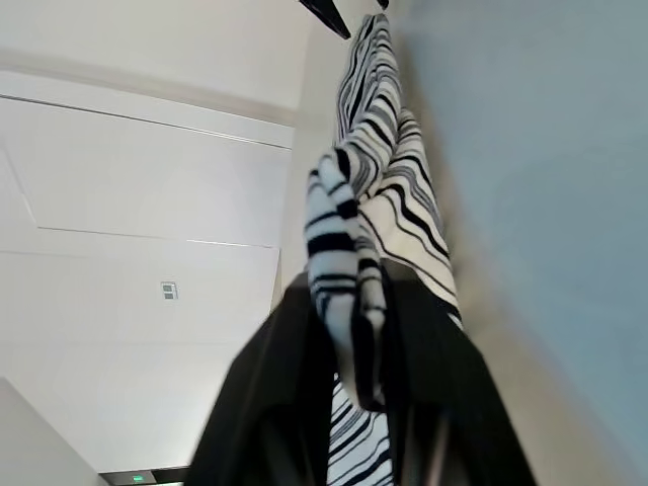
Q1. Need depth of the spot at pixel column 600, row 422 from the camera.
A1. 80 mm.

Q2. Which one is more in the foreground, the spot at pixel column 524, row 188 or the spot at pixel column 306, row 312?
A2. The spot at pixel column 306, row 312.

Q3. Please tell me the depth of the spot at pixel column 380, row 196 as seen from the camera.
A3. 126 mm.

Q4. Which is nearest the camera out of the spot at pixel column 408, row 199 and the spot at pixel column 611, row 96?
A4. The spot at pixel column 611, row 96.

